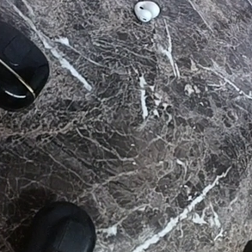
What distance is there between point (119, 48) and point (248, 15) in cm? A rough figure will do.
40 centimetres
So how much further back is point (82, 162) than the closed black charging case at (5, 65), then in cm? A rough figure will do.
4 centimetres
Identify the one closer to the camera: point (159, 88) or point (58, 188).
Point (58, 188)
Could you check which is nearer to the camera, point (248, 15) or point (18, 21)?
Point (18, 21)
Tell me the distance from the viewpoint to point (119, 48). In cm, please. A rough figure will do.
25 centimetres
